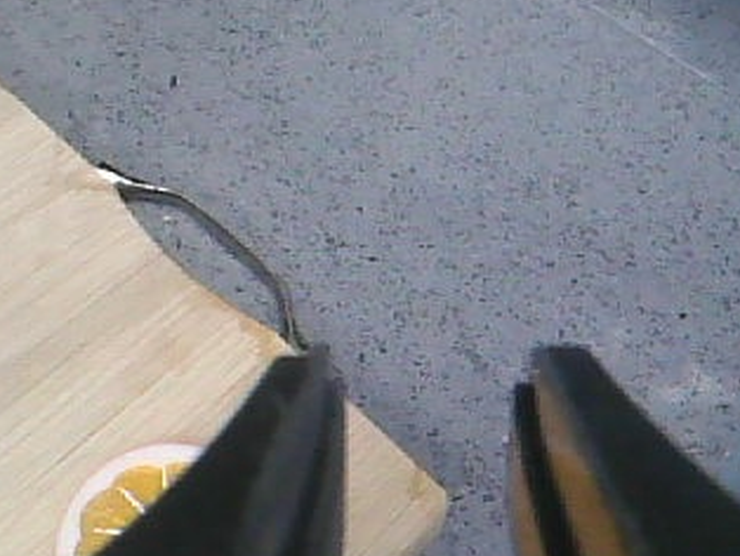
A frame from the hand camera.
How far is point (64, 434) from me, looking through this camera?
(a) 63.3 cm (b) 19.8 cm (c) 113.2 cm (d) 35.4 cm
d

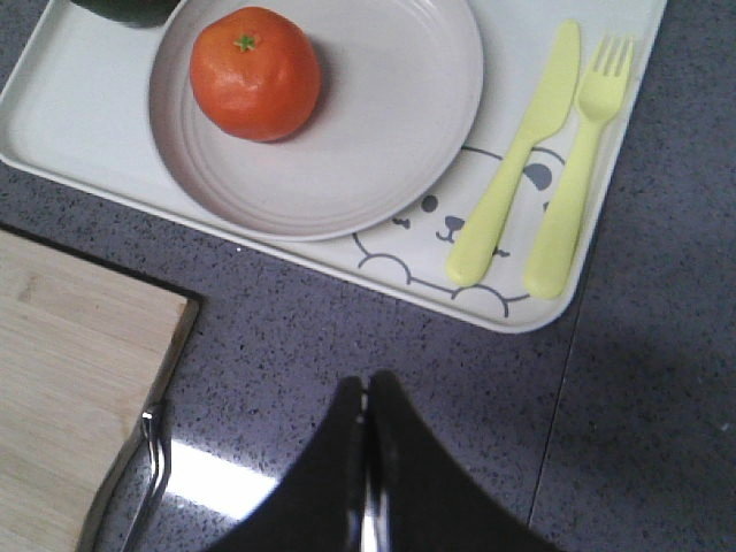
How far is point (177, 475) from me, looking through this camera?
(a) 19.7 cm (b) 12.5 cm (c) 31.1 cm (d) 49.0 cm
c

